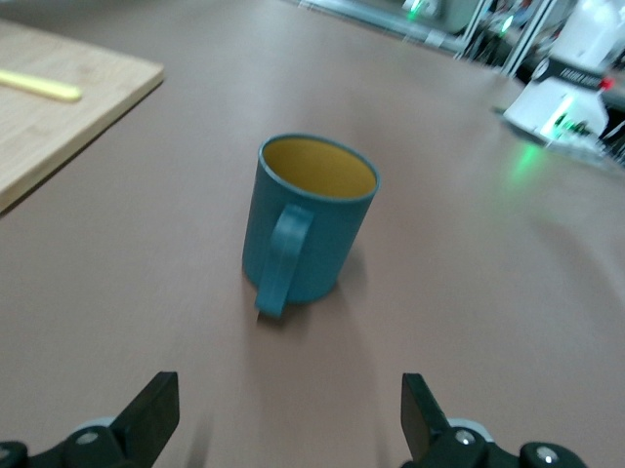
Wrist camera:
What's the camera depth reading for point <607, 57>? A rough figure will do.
70 cm
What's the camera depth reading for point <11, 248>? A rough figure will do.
24 cm
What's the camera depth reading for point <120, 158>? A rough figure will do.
35 cm
